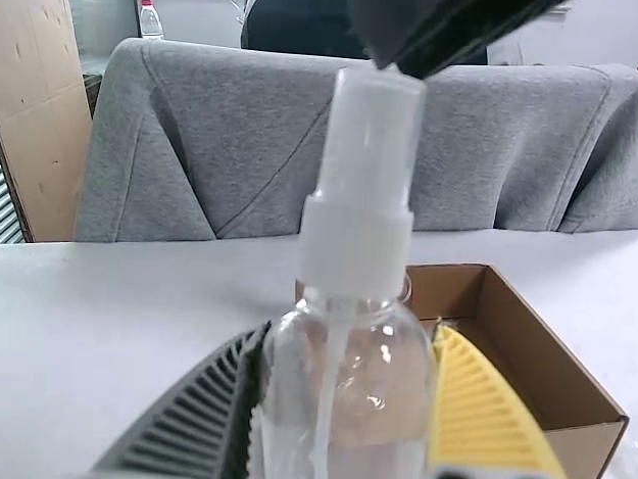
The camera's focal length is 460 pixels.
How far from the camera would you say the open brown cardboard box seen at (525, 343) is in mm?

321 mm.

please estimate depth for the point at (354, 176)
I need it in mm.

91 mm.

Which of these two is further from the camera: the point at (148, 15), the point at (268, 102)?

The point at (148, 15).

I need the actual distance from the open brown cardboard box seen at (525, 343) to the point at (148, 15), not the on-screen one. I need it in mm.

1613 mm.

